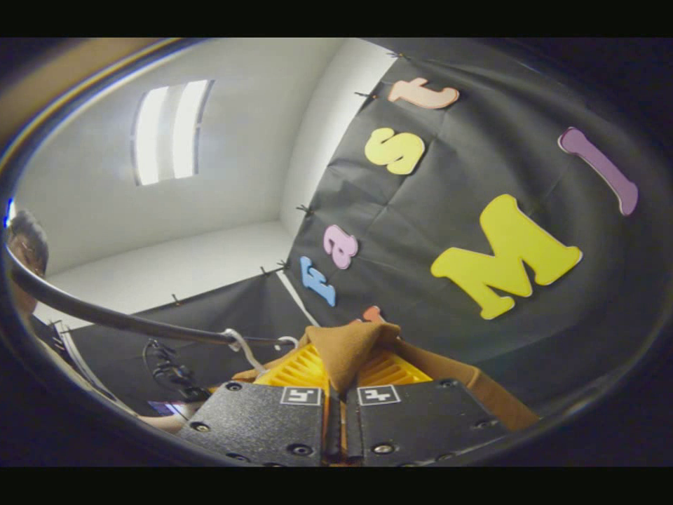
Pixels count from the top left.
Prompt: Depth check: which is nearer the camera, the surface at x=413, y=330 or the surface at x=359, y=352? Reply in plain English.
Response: Depth-wise, of the surface at x=413, y=330 and the surface at x=359, y=352, the nearer is the surface at x=359, y=352.

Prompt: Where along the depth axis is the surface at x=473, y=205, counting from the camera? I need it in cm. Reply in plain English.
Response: From the lens, the surface at x=473, y=205 is about 39.7 cm away.

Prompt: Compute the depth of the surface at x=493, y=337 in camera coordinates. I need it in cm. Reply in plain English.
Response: From the viewpoint of this photo, the surface at x=493, y=337 is 46.1 cm away.

